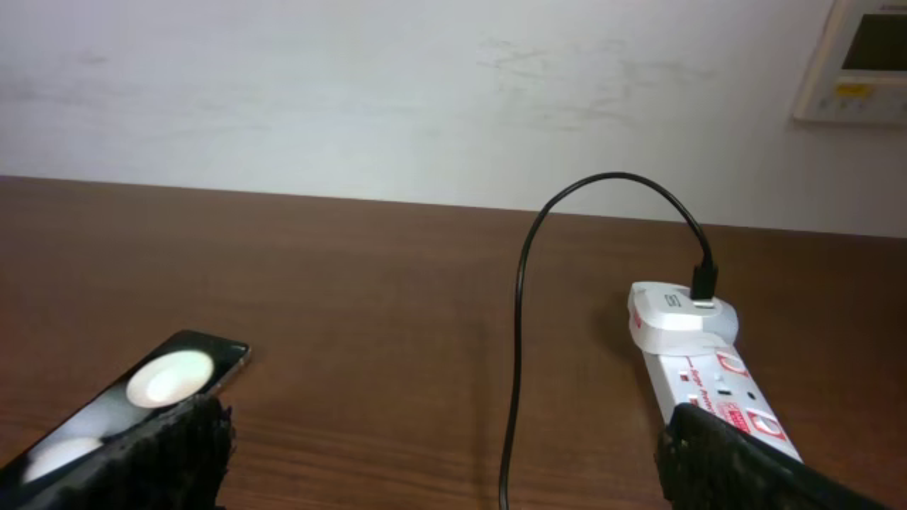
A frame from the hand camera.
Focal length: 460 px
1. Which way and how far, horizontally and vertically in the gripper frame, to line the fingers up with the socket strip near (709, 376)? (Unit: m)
right 0.179, down 0.138
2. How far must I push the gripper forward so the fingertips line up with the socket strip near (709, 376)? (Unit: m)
0.183
